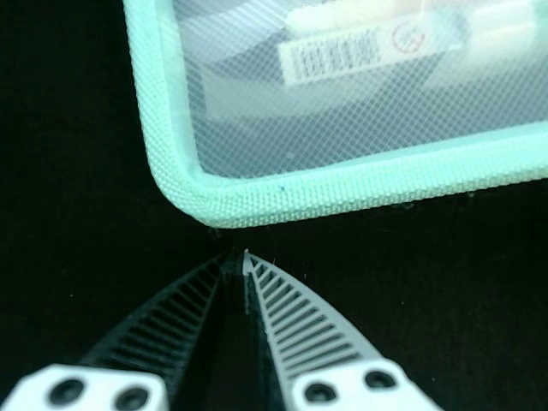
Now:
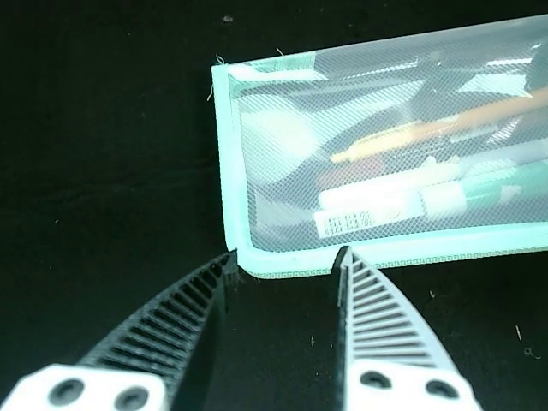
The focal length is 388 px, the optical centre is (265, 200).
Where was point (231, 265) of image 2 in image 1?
on the gripper
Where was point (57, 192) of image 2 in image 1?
out of view
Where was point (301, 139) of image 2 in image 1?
out of view
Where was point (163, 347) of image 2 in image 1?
on the gripper
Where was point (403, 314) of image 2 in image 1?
on the gripper
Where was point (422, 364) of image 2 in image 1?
on the gripper
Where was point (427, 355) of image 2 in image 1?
on the gripper
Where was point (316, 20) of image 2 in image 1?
out of view
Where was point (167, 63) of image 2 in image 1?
out of view
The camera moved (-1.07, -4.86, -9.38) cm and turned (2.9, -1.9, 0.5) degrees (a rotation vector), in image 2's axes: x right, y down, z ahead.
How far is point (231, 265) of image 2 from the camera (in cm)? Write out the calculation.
Match in image 1: it moves with the camera, so can't triangulate
Depth by eye ≈ 12.9 cm
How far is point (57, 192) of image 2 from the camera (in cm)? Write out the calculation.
Match in image 1: out of view, so can't triangulate
Depth by eye ≈ 22.9 cm
